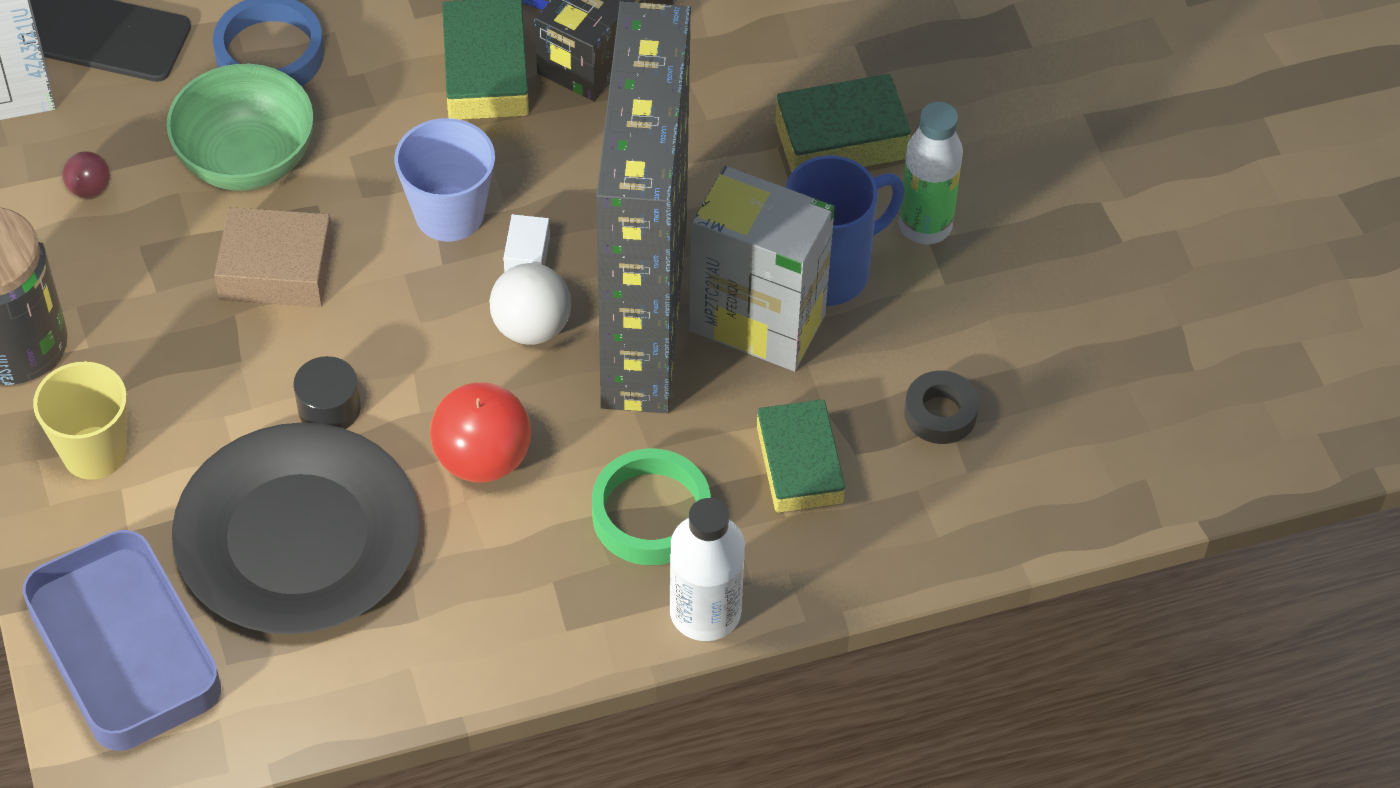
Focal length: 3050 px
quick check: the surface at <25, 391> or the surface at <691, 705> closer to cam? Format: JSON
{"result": "surface at <25, 391>"}
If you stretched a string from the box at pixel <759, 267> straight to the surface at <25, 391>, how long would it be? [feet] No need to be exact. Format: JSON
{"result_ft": 2}
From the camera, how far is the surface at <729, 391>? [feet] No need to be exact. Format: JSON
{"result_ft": 8}
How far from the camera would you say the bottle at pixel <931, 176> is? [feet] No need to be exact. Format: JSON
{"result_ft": 8}
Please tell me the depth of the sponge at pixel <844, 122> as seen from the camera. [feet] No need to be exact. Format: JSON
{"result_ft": 9}
